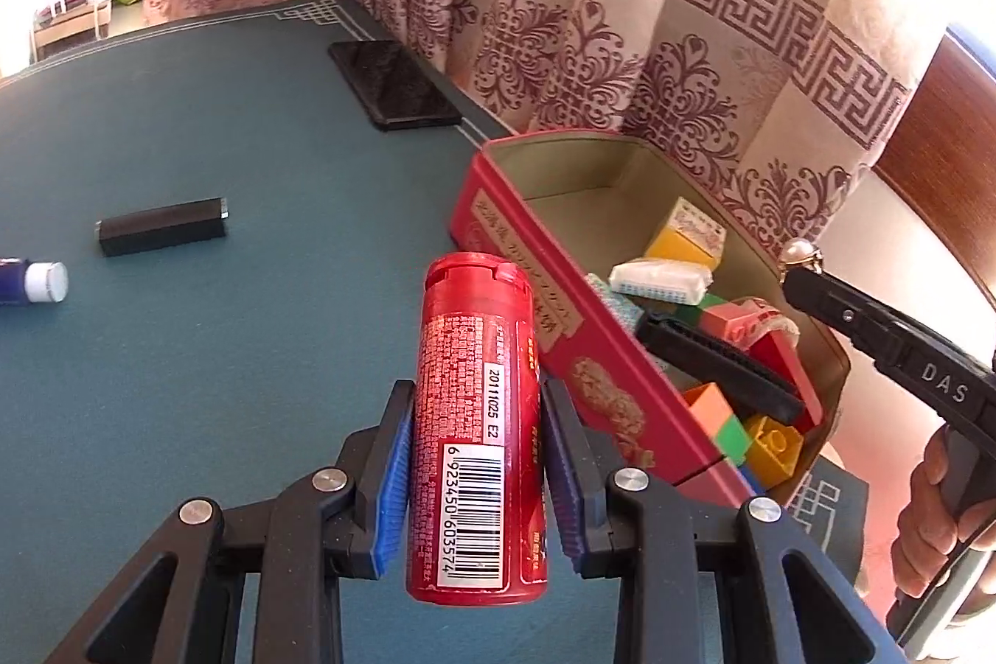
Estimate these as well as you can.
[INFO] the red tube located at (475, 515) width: 0.029 metres
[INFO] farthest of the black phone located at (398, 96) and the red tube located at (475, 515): the black phone
